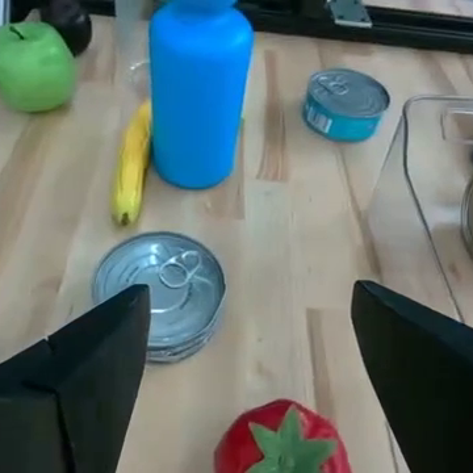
> Sweeping the tomato located at x=281, y=439 away from the blue bottle located at x=200, y=30 means moving it which way in the image, right or left?
right
> With x set to the tomato located at x=281, y=439's center column, would img[:, x:] contain the blue bottle located at x=200, y=30's center?
no
